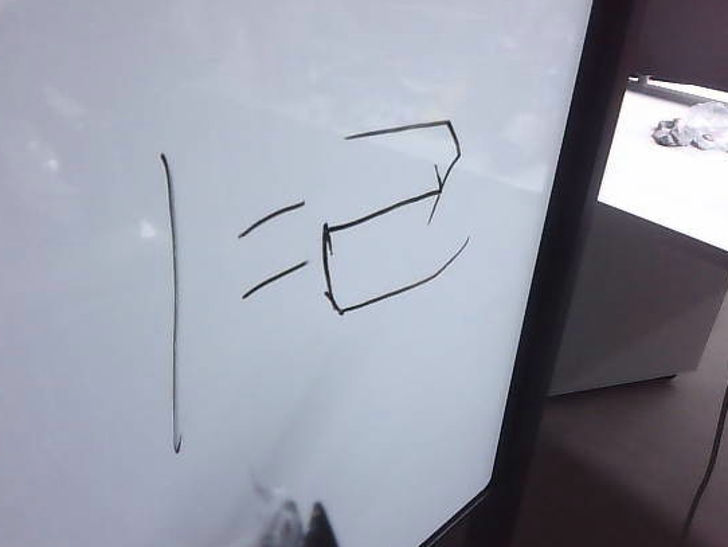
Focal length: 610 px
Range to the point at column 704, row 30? 1262 mm.
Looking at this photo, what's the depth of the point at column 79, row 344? 203 mm.
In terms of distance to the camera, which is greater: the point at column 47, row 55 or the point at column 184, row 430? The point at column 184, row 430.
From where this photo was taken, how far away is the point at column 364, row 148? 262 mm.
